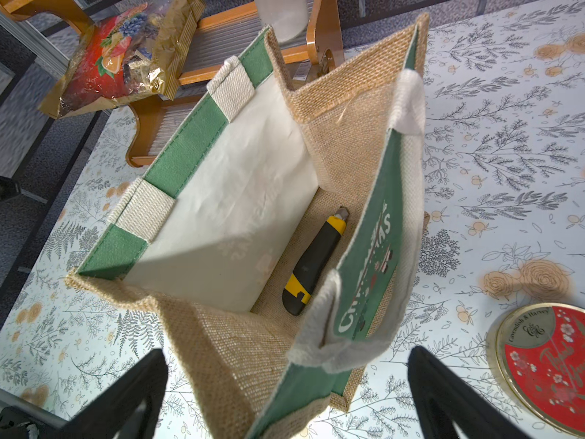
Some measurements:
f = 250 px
Estimate how much forward motion is left before the fingertips come level with the yellow-and-black art knife.
A. 52.9 centimetres
B. 23.2 centimetres
C. 35.0 centimetres
Answer: B. 23.2 centimetres
How far to go forward till I'm level with the round red tin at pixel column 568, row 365?
A. 24.5 centimetres
B. 7.9 centimetres
C. 13.9 centimetres
D. 43.3 centimetres
Answer: B. 7.9 centimetres
quick check: the round red tin left or right of the tool tip
A. right
B. left
Answer: A. right
The yellow-and-black art knife sideways from the fingers: how far?
A. right: 4.0 centimetres
B. left: 4.0 centimetres
Answer: A. right: 4.0 centimetres
